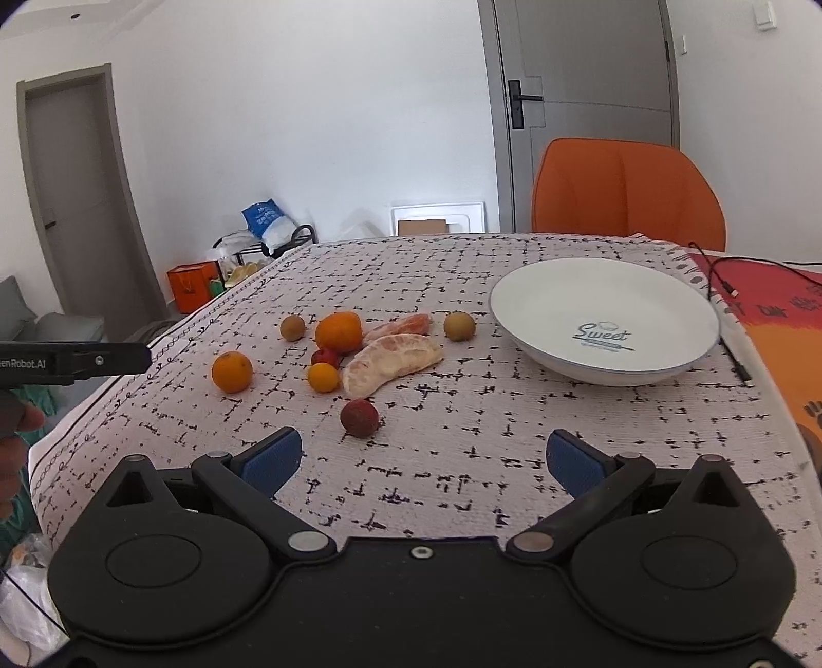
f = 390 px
Input: If one sentence says the small orange fruit near (232, 369) is not left of centre and another says the small orange fruit near (232, 369) is not right of centre, which sentence is wrong, the first or the second?
Output: the first
Input: If I tell you to grab whichever is farther left in the image, which do you take, the small dark red fruit near (358, 416) or the small orange fruit near (232, 369)?
Output: the small orange fruit
